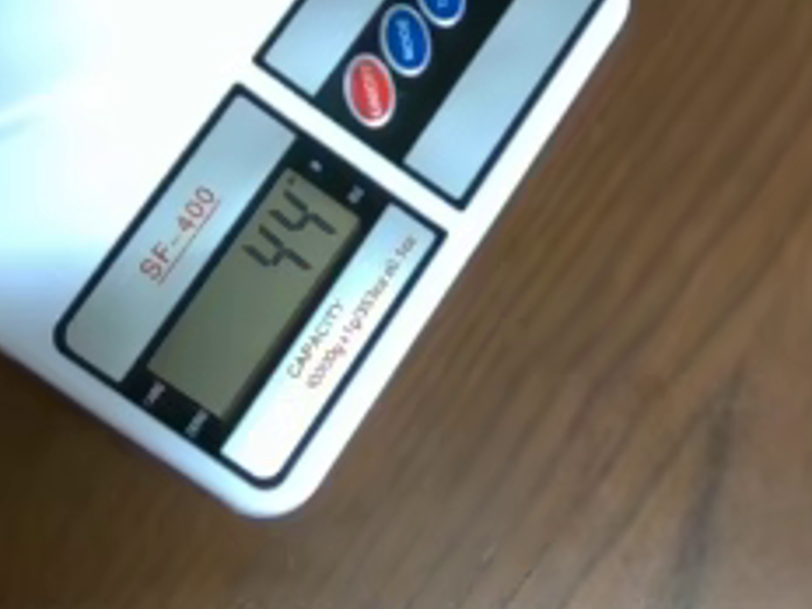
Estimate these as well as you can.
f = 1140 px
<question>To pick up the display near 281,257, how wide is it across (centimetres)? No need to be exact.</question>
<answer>2 cm</answer>
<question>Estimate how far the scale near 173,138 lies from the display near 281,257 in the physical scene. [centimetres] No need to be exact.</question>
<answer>3 cm</answer>
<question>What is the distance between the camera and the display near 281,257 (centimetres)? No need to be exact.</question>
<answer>24 cm</answer>
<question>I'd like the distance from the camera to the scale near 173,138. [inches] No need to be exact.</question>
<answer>9 in</answer>
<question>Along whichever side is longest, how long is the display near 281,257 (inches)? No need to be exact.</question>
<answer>2 in</answer>
